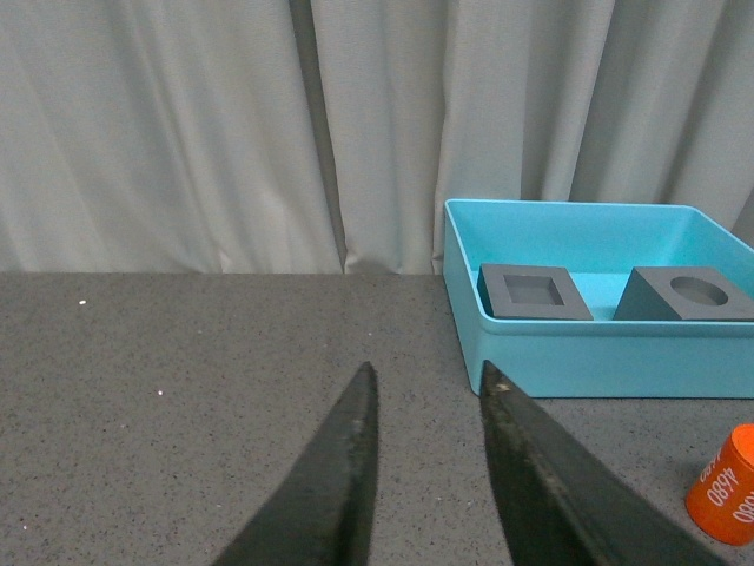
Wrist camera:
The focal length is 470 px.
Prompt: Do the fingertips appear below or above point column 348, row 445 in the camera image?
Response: Above

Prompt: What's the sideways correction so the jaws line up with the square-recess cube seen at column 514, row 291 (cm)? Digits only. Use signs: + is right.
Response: 13.0

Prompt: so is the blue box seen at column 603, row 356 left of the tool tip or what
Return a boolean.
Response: False

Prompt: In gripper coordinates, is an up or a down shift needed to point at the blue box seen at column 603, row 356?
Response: down

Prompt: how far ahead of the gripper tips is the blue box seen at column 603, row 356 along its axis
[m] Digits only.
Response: 0.251

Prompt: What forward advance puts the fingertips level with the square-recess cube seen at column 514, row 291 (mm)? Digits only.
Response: 332

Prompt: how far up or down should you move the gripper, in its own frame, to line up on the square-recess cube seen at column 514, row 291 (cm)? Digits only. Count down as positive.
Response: 17.3

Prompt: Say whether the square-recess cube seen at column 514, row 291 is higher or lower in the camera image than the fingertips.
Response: Higher

